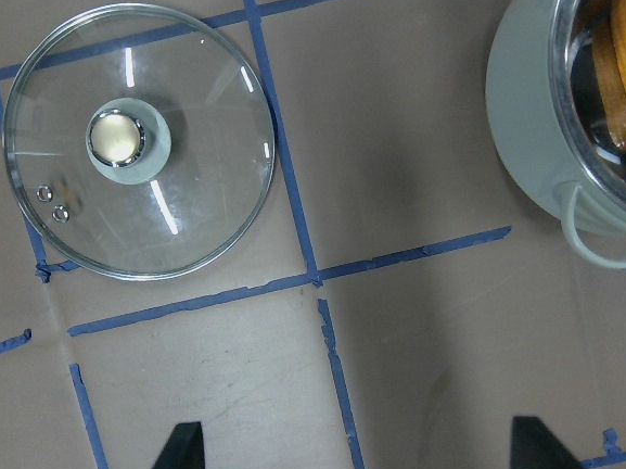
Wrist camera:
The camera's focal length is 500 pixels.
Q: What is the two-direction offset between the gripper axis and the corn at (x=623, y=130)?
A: 23.2 cm to the right, 12.7 cm up
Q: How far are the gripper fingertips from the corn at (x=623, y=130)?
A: approx. 36.4 cm
